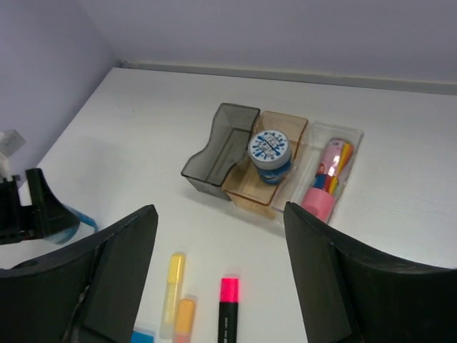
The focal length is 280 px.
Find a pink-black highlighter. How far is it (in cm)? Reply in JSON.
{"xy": [229, 284], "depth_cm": 40.1}
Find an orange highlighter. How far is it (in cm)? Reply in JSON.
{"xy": [186, 307], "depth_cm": 39.9}
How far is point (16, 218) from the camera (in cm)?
37.8
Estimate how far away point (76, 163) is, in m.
0.65
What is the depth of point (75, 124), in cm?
72.8
